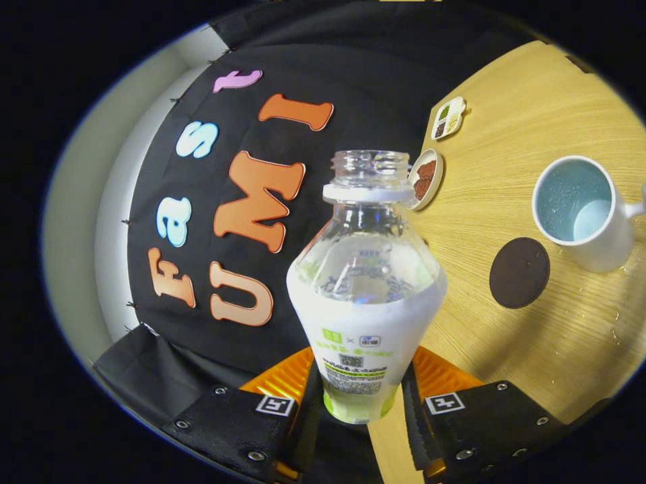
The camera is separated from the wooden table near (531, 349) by 13.0 cm.
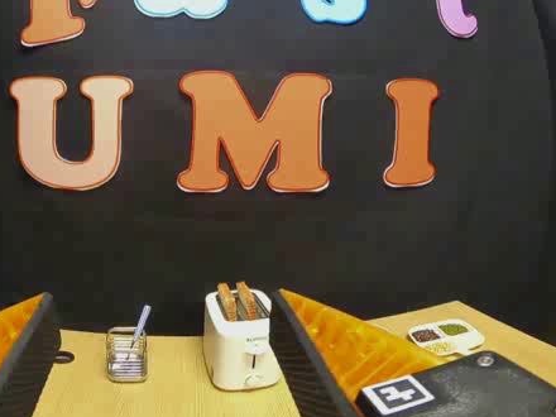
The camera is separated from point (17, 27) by 74.0 cm.
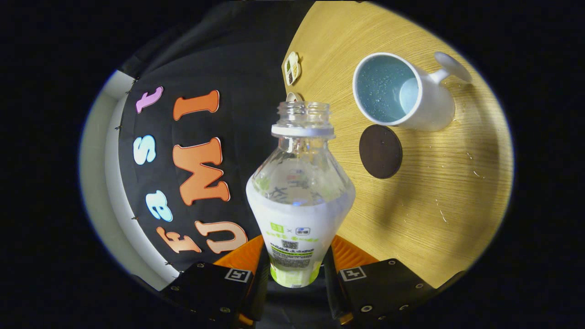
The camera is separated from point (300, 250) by 8.2 cm.
